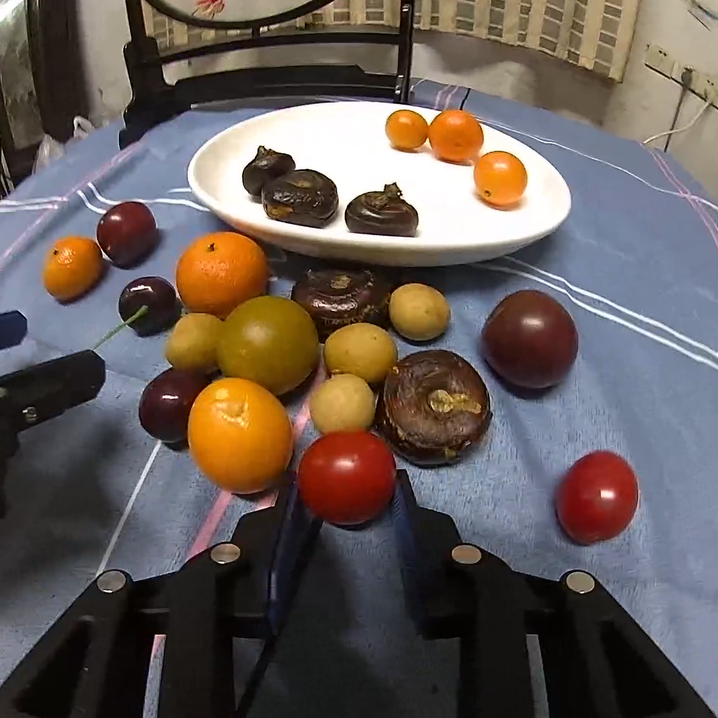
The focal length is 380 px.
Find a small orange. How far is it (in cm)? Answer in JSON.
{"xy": [240, 435], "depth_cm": 10.5}
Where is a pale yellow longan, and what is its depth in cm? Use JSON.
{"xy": [342, 402], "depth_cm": 12.5}
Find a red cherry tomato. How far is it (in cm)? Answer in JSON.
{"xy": [346, 477], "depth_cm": 10.5}
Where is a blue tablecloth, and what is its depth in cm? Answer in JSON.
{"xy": [657, 396], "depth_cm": 14.7}
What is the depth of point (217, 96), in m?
0.359
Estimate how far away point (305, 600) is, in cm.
10.6
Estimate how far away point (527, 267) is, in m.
0.197
